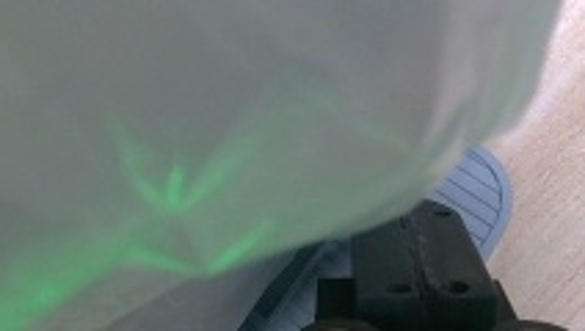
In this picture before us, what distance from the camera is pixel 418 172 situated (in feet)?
0.40

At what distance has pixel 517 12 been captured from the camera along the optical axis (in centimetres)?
13.8

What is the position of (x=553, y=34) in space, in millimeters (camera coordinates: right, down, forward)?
(59, -30, 132)

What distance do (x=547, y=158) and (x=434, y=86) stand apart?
2.9cm

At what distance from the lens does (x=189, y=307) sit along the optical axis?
0.12 m

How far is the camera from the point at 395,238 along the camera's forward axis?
92 mm

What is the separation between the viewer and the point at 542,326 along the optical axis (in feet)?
0.23

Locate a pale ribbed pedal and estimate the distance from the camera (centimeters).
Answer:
(473,194), 12.2 centimeters

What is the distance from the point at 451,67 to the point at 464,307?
0.244 feet

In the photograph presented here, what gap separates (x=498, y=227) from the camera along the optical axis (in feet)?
0.39

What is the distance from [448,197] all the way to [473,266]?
0.04 metres

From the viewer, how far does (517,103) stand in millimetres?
129

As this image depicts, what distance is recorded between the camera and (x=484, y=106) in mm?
132

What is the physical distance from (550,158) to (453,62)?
31 millimetres

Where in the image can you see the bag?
(111,125)

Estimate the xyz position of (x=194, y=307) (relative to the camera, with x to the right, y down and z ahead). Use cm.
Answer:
(-2.0, 2.9, 12.3)
